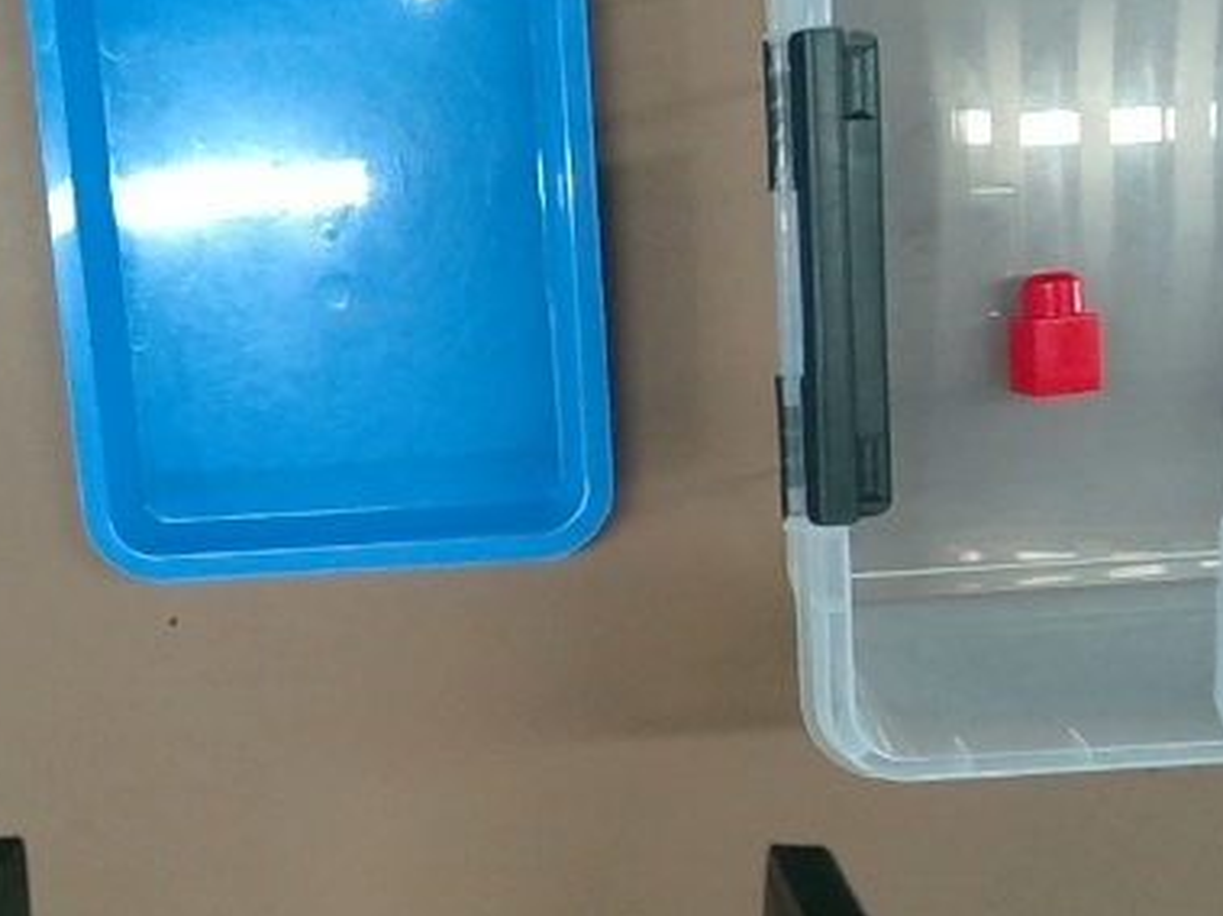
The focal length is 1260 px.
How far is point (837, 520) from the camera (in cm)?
46.2
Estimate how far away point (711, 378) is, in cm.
62.8
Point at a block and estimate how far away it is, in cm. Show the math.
Pixel: (1050, 337)
Edge pixels: (1055, 272), (1055, 398)
Apparent span = 398 − 272 = 126 px
True span ≈ 6.0 cm
Distance from the camera = focal length × true span ÷ apparent span = 1260 × 6.0 ÷ 126 = 60.0 cm
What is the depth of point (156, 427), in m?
0.641
